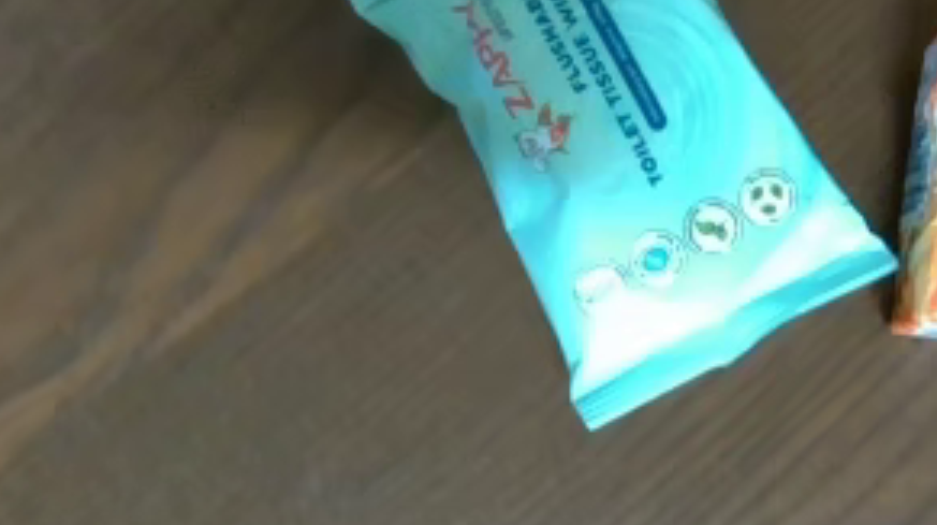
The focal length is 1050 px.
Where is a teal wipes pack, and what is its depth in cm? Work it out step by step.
Location: (684, 227)
Edge pixels: (496, 191), (746, 51)
Span in pixels = sqrt((746 - 496)^2 + (191 - 51)^2) = 287 px
Real span: about 6.9 cm
Distance = focal length * real span / span in pixels = 1050 * 6.9 / 287 = 25.2 cm
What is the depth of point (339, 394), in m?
0.284
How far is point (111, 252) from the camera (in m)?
0.291
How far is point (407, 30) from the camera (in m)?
0.262
